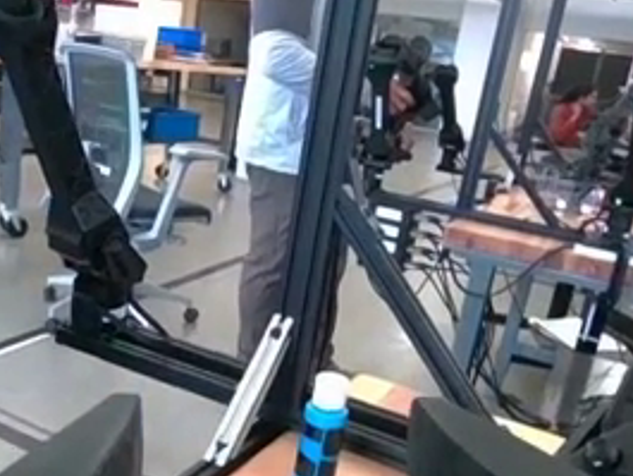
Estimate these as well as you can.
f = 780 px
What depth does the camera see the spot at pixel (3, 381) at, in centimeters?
The camera is 251.9 cm from the spot at pixel (3, 381).

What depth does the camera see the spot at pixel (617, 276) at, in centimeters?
The camera is 179.9 cm from the spot at pixel (617, 276).

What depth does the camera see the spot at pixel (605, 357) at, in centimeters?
The camera is 316.6 cm from the spot at pixel (605, 357).

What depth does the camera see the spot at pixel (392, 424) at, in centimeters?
The camera is 74.7 cm from the spot at pixel (392, 424).

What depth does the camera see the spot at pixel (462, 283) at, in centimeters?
The camera is 203.8 cm from the spot at pixel (462, 283).

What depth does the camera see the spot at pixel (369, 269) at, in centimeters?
The camera is 68.9 cm from the spot at pixel (369, 269).

